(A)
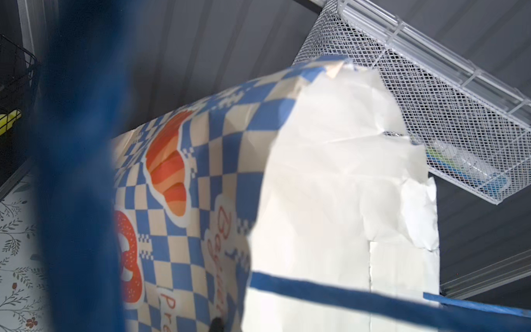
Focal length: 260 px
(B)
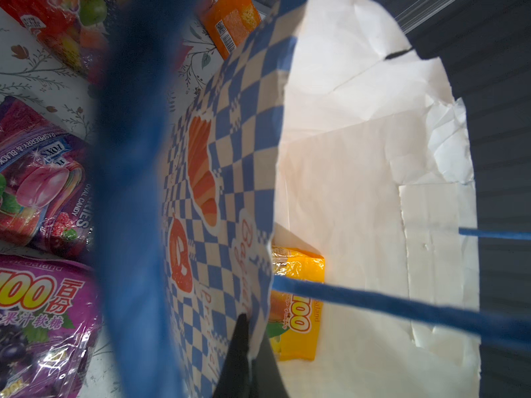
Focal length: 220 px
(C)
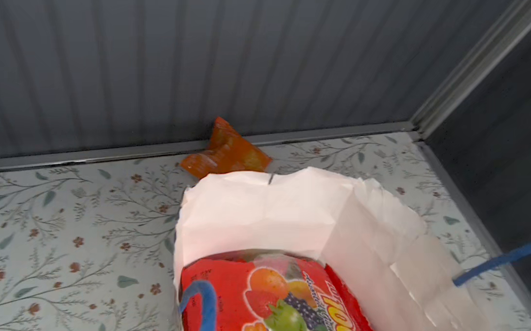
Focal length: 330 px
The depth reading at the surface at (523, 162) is 28.5 inches.
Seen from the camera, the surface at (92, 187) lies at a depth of 20.2 inches.
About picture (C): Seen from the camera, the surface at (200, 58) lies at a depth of 20.9 inches.
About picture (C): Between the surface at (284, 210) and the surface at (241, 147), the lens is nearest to the surface at (284, 210).
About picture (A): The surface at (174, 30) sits 17.6 inches from the camera.
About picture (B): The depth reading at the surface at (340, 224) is 10.0 inches.
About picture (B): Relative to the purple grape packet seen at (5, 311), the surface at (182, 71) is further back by 7.4 inches.
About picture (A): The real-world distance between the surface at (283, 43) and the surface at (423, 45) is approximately 8.0 inches.
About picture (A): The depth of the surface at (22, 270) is 14.3 inches.
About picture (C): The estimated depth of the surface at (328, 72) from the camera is 26.1 inches.
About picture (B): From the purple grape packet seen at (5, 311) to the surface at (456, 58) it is 34.6 inches.
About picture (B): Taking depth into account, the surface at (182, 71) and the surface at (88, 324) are 13.6 inches apart.
